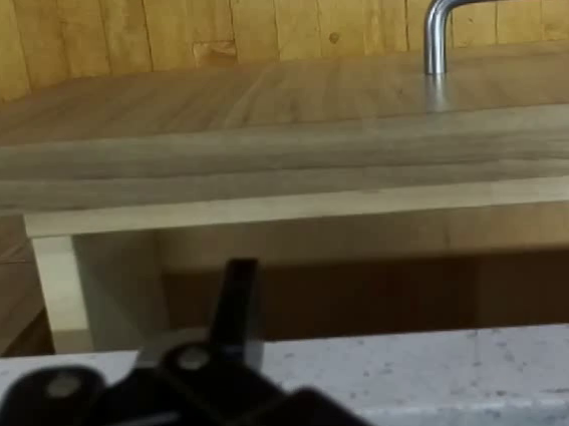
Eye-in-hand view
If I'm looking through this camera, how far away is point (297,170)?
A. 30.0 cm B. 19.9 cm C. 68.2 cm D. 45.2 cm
B
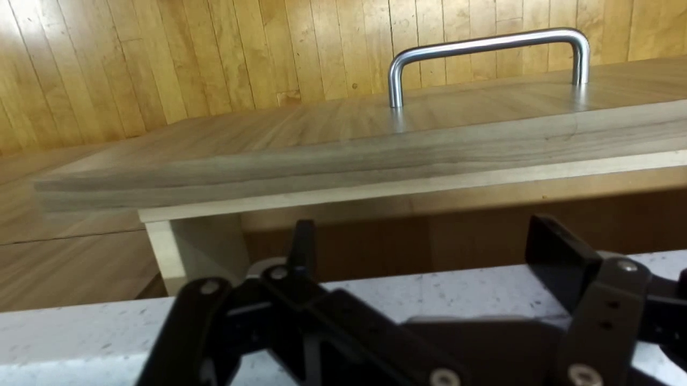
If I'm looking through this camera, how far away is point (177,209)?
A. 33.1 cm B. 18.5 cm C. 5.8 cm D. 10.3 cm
B
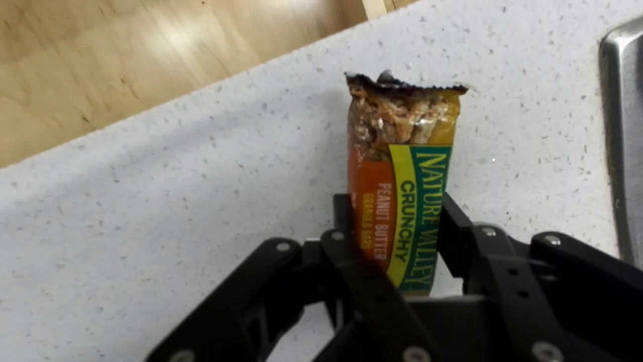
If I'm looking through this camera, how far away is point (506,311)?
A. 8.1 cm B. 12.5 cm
A
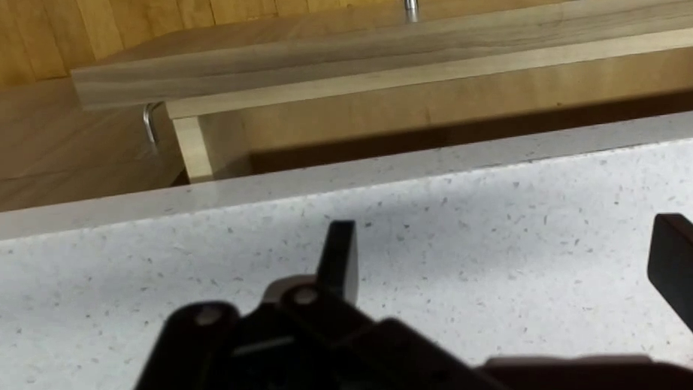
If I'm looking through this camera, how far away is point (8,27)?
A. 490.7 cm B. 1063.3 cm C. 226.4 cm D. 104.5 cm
D
